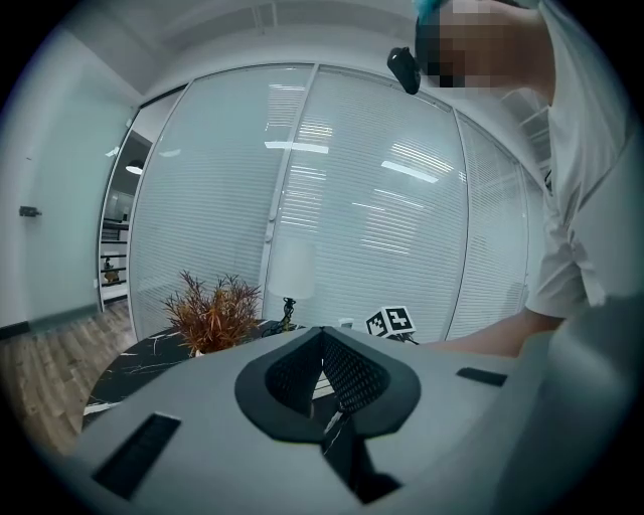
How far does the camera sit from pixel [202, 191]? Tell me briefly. 64.3 centimetres, roughly.
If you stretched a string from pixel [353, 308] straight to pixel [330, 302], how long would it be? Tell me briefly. Straight line: 11.7 centimetres.
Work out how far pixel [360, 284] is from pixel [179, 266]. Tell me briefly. About 96.3 centimetres apart.
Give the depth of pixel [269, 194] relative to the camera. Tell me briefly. The camera is 65.6 centimetres from pixel [269, 194].
